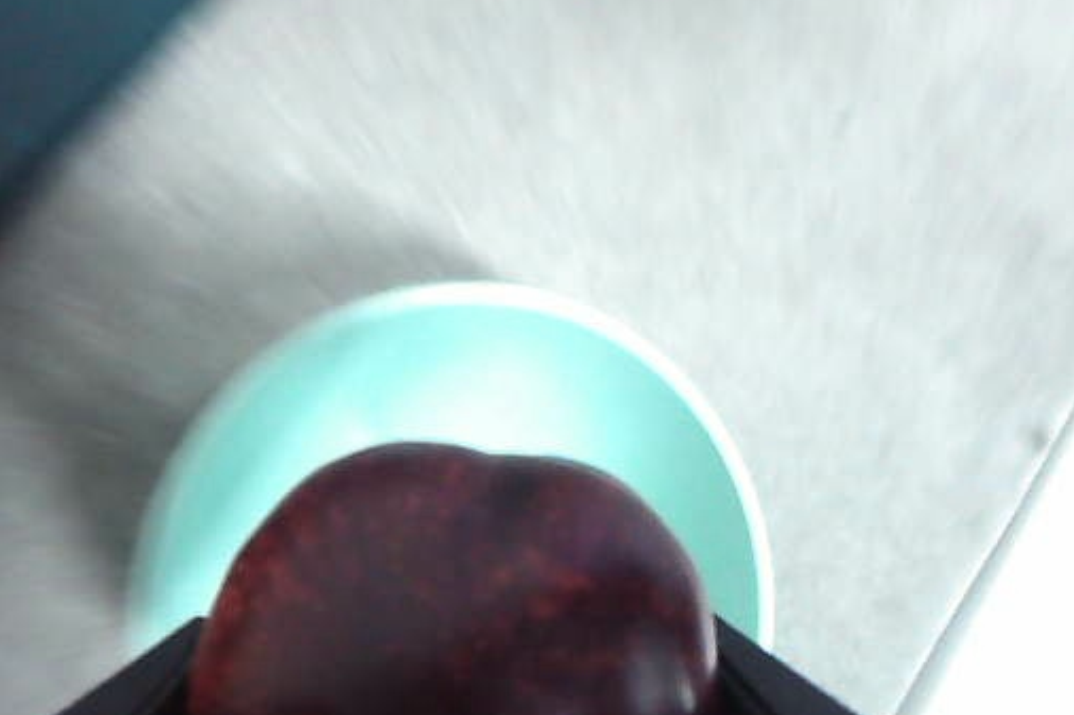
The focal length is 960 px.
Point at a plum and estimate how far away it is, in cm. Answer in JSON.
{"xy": [457, 679], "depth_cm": 9.1}
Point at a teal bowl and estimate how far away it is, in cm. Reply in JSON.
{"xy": [461, 357], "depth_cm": 22.2}
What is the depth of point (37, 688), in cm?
21.1
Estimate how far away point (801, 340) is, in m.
0.263
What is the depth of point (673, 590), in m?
0.101
